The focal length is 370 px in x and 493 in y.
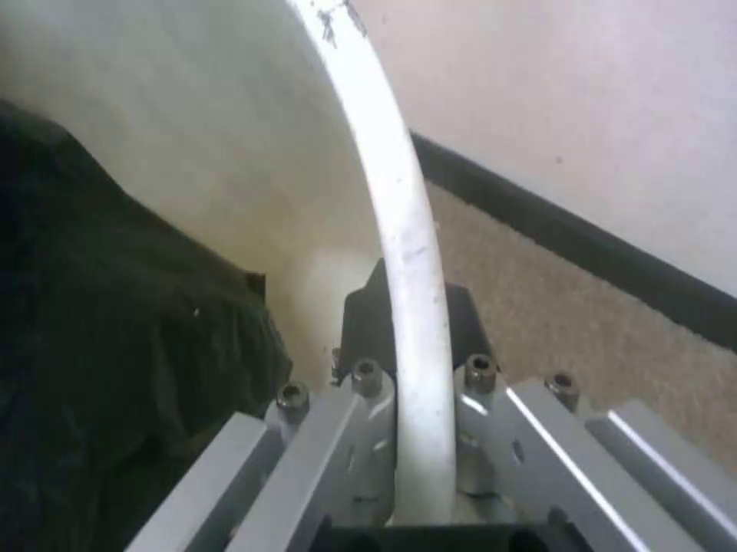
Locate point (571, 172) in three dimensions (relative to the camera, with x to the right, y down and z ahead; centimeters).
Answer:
(20.8, -8.0, 38.3)

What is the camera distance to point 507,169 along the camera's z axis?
1.423 ft

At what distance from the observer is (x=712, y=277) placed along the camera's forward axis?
1.198ft

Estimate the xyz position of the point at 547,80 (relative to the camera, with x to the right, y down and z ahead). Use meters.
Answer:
(0.157, -0.130, 0.326)

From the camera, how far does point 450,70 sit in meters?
0.379

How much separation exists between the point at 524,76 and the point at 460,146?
119 mm

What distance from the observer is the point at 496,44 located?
33.0 cm

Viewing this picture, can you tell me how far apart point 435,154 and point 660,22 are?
259mm

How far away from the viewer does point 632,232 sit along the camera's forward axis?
38.8cm

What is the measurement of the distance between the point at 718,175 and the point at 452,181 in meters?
0.265

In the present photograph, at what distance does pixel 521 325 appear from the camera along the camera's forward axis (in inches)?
18.19

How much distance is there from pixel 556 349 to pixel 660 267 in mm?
125

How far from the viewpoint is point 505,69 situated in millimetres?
342

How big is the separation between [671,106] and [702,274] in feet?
0.544

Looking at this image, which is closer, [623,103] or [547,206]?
[623,103]

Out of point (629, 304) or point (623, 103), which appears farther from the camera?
point (629, 304)

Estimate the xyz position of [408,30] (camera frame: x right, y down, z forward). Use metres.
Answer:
(0.038, -0.186, 0.374)

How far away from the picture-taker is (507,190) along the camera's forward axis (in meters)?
0.455

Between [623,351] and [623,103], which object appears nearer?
[623,103]

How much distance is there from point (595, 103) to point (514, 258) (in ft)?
0.624

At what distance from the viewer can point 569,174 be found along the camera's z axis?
386mm
